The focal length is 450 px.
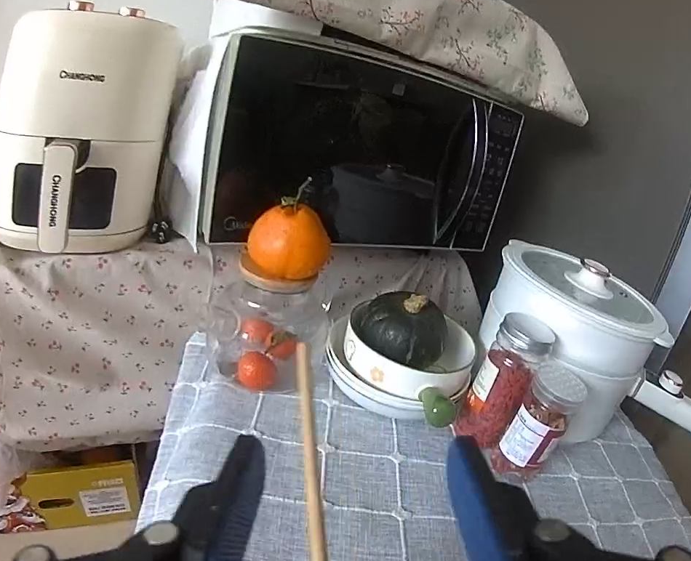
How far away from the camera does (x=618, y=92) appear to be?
627 millimetres

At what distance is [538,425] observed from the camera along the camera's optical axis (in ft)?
1.231

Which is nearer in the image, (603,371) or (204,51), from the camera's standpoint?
(603,371)

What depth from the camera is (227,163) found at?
0.455 metres

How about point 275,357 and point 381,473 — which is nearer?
point 381,473

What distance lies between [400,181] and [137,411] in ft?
1.523

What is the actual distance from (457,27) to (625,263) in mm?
460

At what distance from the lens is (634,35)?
57.7cm

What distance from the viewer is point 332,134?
502mm

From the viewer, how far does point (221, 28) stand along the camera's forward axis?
0.483m

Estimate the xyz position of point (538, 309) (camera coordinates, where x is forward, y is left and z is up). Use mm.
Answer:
(436, -201, -26)

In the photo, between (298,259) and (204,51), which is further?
(204,51)

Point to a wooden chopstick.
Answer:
(314, 503)

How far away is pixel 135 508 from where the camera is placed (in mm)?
543

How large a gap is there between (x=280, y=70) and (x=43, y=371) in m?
0.446

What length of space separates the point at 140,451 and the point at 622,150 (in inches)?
35.26

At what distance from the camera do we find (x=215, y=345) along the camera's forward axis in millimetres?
476

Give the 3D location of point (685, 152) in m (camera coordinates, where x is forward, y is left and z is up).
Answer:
(0.534, -0.528, 0.222)
